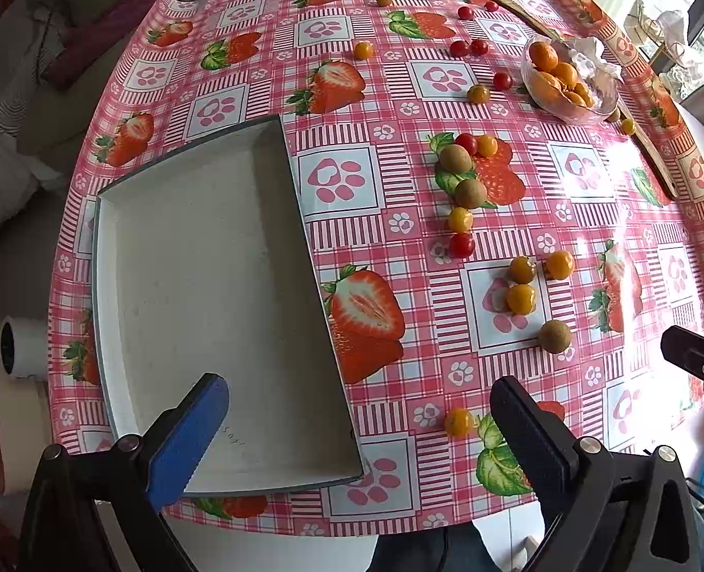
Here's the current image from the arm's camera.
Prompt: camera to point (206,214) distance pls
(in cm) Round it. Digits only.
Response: 26

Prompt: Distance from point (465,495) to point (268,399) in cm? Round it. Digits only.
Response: 17

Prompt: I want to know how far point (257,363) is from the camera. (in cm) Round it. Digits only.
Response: 23

